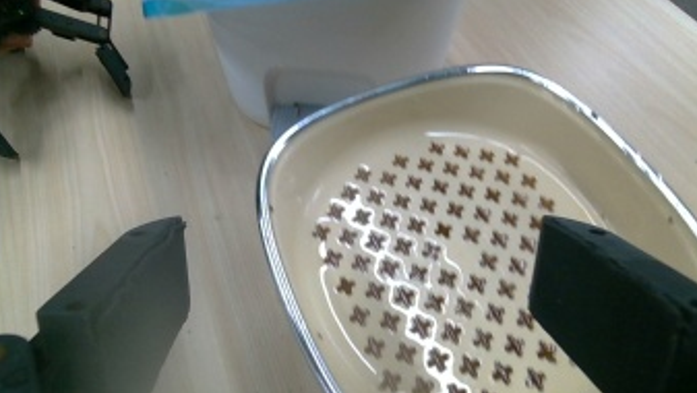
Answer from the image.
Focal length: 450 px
Which has the larger depth value, the surface at [404, 334] or the surface at [199, 274]?

surface at [199, 274]

Camera-to-surface at [257, 280] range in inches? Round it. Just the number.

11

So how far away from us is the surface at [50, 112] in this picture in inches? Round it. Just the number.

14

Answer this for the image: the surface at [592, 106] closer to the camera than the surface at [106, 391]? Return a boolean.

false

The surface at [209, 321] to the surface at [106, 391], how far in inches? Round it. Just the number.

8

Report the depth value at the surface at [209, 321]. I need it in inches. Round it. Just the number.

10

From the surface at [404, 334], how far is the surface at [257, 280] in inches? Round it. Just the number.

5

